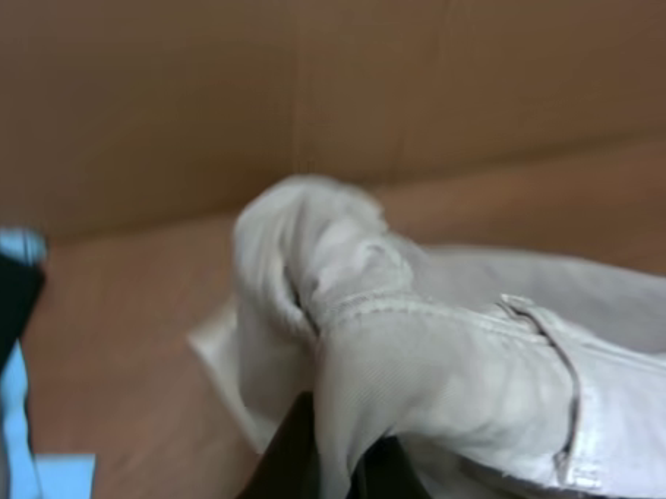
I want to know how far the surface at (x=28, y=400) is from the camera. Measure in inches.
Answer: Around 18.9 inches.
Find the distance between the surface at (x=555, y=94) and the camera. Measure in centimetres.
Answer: Roughly 58.4 centimetres from the viewpoint.
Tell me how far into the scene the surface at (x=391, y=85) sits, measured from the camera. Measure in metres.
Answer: The depth is 0.495 metres.
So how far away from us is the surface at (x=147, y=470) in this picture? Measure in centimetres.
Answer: 46.1 centimetres.
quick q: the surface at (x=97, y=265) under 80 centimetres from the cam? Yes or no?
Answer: Yes
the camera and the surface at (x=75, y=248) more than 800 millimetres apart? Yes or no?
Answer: No
